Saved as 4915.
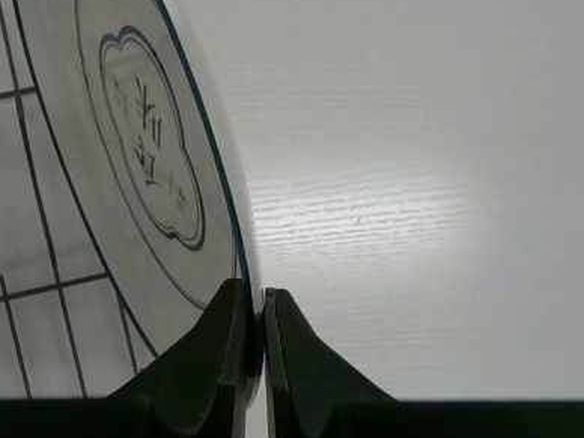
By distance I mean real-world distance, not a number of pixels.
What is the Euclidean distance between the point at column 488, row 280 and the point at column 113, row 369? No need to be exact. 24 centimeters.
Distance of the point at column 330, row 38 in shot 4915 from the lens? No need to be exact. 37 centimeters.
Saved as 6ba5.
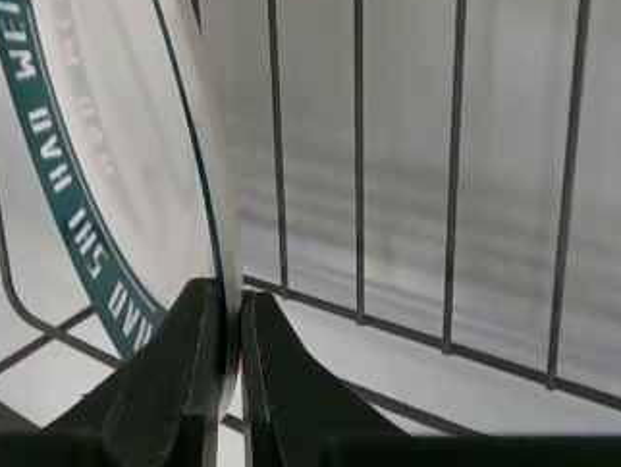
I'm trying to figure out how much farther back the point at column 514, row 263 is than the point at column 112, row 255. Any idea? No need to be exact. 4 centimeters.
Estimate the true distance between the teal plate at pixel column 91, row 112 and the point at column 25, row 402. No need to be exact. 32 centimeters.
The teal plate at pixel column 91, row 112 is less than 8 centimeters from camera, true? No.
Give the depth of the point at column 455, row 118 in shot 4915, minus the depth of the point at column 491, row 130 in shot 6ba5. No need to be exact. 17 centimeters.
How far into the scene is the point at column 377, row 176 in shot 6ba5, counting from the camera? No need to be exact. 25 centimeters.
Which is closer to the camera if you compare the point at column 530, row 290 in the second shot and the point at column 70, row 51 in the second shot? The point at column 70, row 51 in the second shot.
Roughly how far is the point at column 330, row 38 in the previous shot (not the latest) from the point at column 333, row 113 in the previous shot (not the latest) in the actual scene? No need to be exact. 5 centimeters.
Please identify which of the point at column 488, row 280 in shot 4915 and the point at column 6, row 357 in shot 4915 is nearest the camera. The point at column 6, row 357 in shot 4915.
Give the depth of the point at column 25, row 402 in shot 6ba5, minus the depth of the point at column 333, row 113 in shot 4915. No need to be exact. 8 centimeters.
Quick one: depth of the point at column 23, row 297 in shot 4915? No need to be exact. 34 centimeters.
